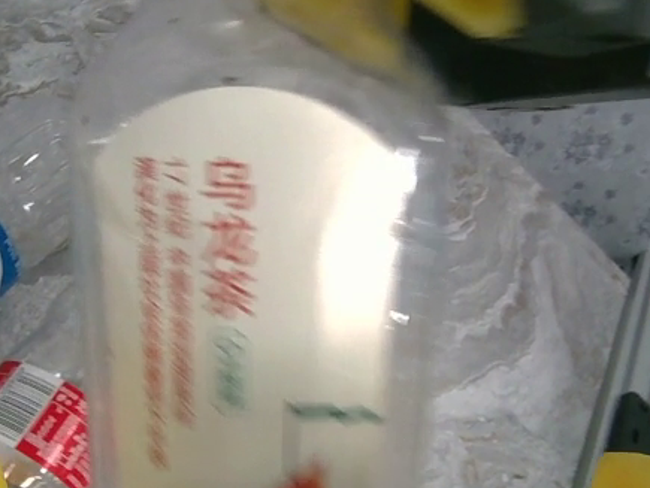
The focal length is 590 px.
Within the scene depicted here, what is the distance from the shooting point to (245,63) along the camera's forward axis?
0.079m

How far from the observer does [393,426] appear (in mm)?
86

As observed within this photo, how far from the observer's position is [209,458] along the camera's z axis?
0.271ft

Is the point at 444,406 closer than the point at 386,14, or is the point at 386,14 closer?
the point at 386,14

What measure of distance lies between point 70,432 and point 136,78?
18.2 centimetres

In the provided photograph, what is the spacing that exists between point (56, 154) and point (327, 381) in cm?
24.0

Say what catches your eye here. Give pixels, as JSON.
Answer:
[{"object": "clear plastic bottle", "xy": [253, 357]}]

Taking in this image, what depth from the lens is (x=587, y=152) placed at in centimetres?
63.8

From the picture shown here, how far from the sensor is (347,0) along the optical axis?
9.3 centimetres

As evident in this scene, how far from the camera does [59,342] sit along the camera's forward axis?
281 millimetres

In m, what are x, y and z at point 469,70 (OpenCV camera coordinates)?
(0.027, -0.033, 0.114)

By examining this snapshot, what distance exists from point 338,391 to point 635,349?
0.565 metres

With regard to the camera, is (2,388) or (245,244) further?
(2,388)

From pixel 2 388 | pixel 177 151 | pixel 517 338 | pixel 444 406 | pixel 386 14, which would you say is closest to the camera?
pixel 177 151

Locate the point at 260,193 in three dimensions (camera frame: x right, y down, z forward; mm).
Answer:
(-8, -7, 77)

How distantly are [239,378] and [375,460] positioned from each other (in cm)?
2.4

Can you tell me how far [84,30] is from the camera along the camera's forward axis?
1.307 ft

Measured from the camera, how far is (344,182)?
0.078 m
